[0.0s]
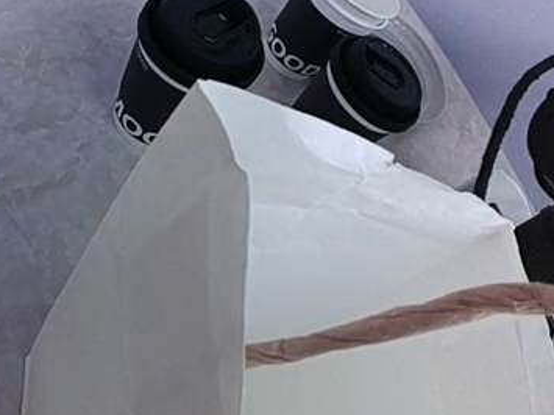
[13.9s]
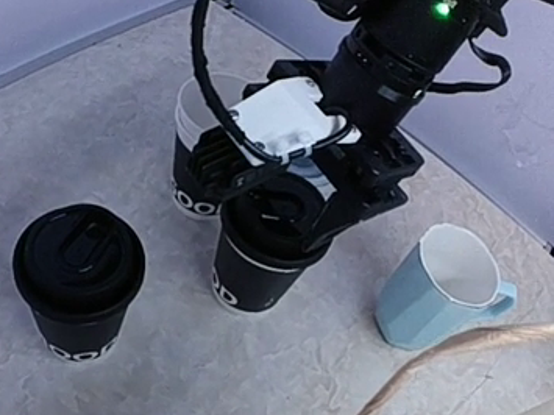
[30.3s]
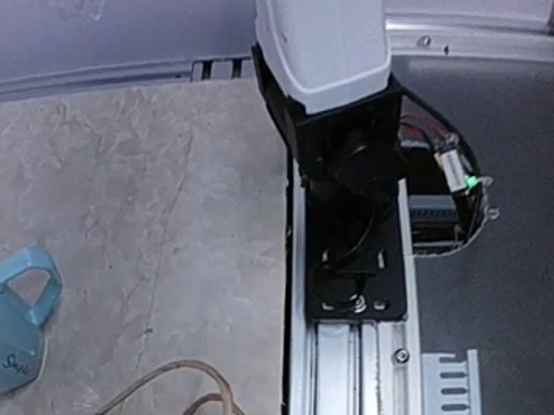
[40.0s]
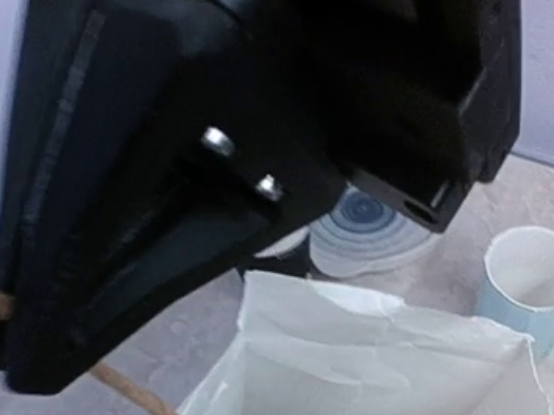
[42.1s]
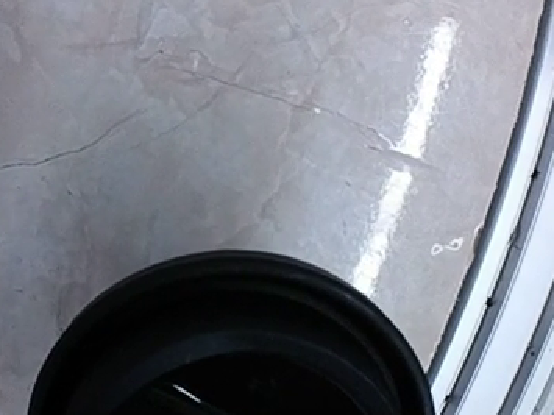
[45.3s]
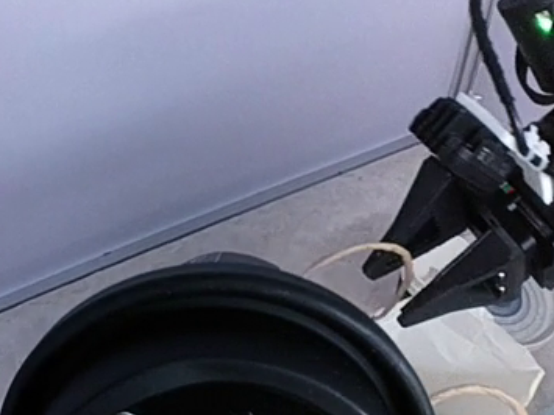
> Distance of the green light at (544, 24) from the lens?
10.3 inches
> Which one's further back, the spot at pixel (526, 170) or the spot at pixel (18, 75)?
the spot at pixel (18, 75)
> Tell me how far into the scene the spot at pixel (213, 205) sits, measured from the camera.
31.0 inches
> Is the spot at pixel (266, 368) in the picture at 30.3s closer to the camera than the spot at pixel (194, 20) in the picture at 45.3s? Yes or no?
yes
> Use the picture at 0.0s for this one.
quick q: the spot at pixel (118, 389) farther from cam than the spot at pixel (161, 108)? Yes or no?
no
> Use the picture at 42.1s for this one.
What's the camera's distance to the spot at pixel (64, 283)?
8.1 inches
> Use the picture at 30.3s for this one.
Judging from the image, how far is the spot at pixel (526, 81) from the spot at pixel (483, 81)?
1.8 inches
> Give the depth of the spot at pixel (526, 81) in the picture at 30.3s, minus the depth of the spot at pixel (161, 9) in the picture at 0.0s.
5.7 inches
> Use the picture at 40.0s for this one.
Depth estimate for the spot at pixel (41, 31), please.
3.3 inches
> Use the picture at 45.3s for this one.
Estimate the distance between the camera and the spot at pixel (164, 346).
3.3 inches
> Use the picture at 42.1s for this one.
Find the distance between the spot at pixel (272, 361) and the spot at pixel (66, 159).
5.6 inches
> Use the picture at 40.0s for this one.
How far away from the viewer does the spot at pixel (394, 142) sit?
4.0 inches
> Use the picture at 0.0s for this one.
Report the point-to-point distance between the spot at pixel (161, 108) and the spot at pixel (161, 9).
2.7 inches
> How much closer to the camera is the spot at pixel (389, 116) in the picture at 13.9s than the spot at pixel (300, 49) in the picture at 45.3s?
14.6 inches
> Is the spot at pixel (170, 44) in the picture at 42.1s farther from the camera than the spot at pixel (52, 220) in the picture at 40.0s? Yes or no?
yes
